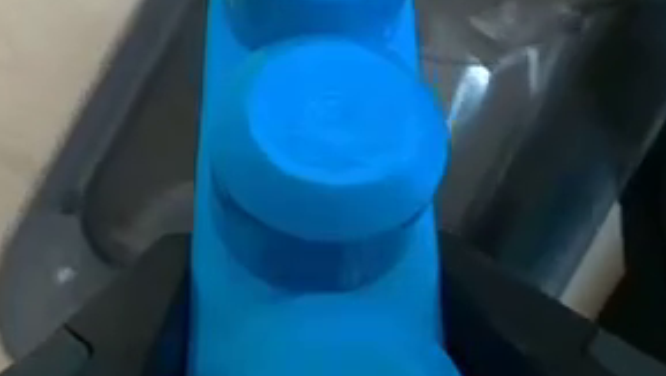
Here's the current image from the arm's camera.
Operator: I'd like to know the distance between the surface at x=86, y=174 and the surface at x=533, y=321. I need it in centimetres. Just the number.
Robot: 18.8
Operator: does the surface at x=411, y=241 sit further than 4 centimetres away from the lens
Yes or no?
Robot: Yes.
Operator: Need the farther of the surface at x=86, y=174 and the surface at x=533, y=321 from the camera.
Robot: surface at x=86, y=174
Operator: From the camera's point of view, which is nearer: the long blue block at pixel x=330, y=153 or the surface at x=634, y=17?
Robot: long blue block at pixel x=330, y=153
